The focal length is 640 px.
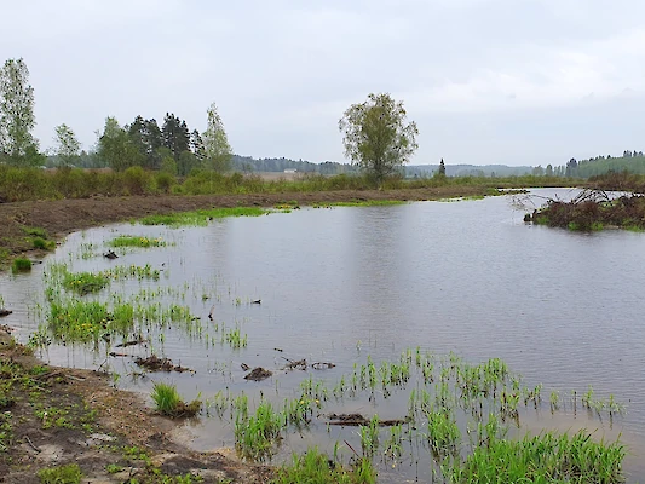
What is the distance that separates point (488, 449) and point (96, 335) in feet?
24.2

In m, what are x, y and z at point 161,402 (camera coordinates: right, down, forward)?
(-1.91, 1.92, 7.79)

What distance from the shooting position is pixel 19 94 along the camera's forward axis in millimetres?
46386

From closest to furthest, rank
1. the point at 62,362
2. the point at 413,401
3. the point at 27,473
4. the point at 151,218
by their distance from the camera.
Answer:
1. the point at 27,473
2. the point at 413,401
3. the point at 62,362
4. the point at 151,218

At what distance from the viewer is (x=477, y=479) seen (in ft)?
18.8

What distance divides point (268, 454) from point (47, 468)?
2.07 metres

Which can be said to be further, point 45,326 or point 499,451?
point 45,326

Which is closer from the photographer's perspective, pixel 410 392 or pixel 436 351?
pixel 410 392

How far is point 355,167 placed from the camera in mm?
74204

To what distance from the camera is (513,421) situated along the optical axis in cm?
752

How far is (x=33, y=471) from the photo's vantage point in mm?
5589

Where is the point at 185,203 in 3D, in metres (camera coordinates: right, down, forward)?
(-8.67, -2.42, 41.72)

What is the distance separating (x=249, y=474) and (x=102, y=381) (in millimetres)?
3728

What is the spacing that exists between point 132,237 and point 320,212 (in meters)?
19.7

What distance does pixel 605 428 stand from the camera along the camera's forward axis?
7.25 meters

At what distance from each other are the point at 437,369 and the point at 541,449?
10.9ft

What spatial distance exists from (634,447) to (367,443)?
9.66 ft

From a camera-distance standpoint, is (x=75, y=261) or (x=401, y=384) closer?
(x=401, y=384)

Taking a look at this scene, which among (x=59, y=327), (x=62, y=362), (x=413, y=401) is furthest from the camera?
(x=59, y=327)

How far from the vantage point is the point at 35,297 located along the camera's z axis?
14.3 m

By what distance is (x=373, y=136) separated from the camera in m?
71.4

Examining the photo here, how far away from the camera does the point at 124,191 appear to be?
144 ft

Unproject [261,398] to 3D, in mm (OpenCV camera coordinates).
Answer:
(-770, 2015, 8283)
